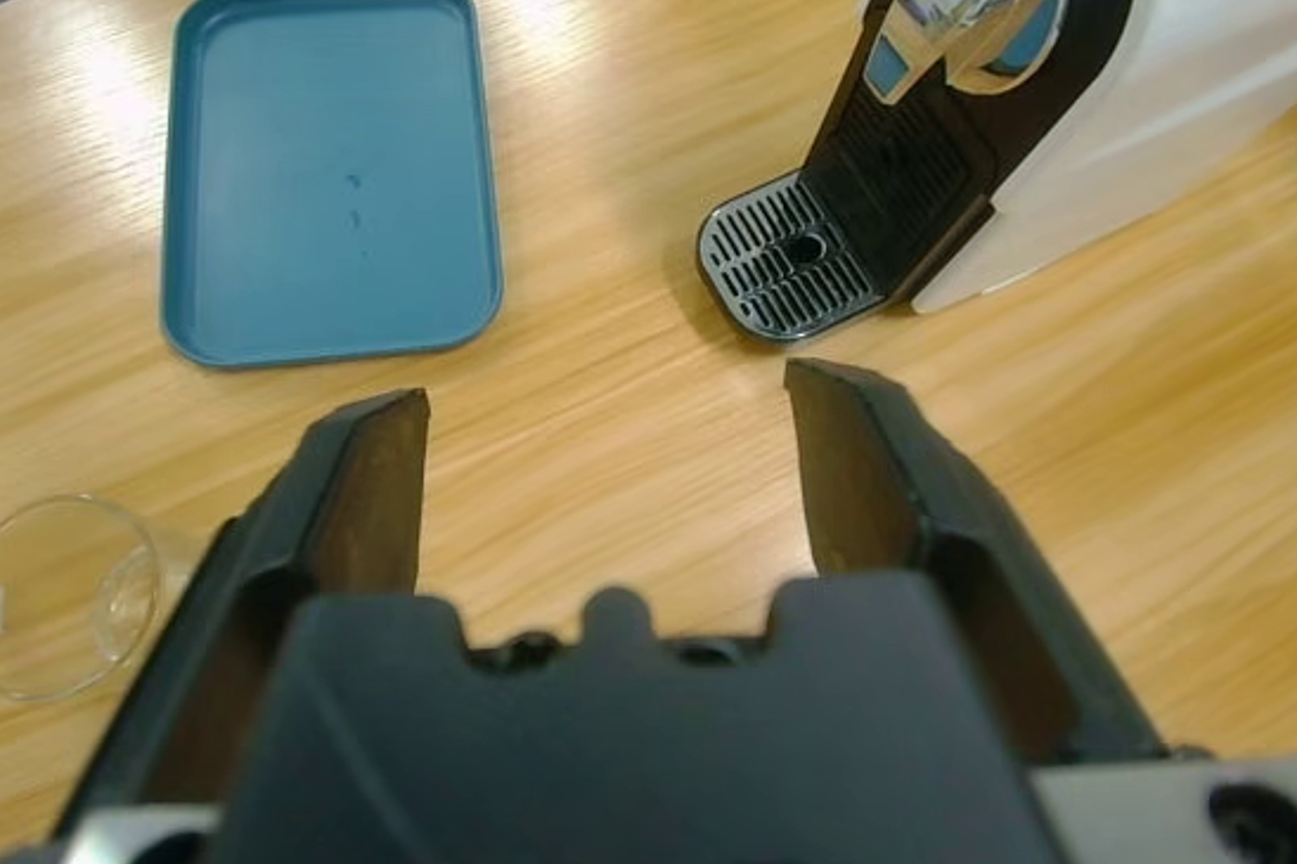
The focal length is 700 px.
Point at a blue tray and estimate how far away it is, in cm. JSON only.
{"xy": [330, 190], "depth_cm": 37.6}
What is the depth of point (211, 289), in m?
0.360
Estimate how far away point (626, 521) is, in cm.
33.6
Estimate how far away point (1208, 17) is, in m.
0.190
